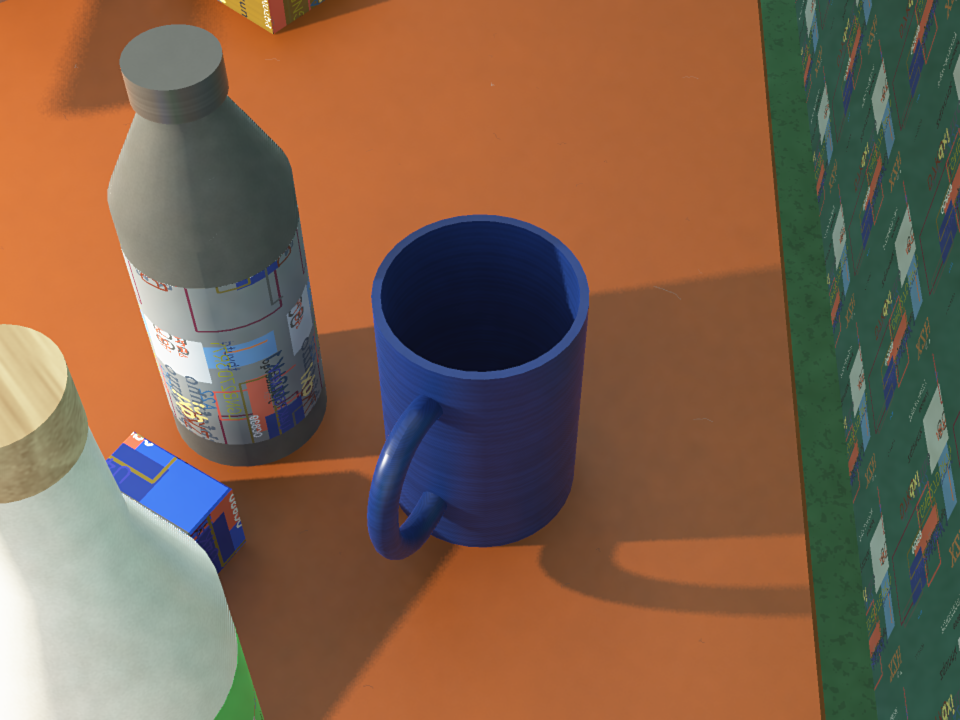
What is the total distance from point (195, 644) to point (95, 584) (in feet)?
0.119

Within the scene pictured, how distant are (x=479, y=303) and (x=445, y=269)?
24mm

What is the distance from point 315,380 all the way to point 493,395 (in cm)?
10.9

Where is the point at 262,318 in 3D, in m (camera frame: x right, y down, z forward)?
(-0.073, -0.014, 0.458)

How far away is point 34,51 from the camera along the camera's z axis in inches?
26.40

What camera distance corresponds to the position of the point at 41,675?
29.8 cm

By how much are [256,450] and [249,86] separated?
21.9cm

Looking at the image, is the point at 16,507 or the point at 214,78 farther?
the point at 214,78

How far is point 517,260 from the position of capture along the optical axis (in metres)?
0.470

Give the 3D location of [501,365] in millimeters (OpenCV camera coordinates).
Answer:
(8, 2, 520)

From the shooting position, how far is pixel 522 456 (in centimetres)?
45.6

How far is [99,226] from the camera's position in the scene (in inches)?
23.51

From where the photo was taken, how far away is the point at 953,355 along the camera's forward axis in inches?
43.33

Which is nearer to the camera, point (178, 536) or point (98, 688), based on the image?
point (98, 688)

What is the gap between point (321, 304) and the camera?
0.569 m

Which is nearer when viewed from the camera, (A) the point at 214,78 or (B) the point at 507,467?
(A) the point at 214,78

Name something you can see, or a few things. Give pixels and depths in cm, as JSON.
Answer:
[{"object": "bottle", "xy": [215, 255], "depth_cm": 42.7}]

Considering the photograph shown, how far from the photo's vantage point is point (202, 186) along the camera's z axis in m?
0.416
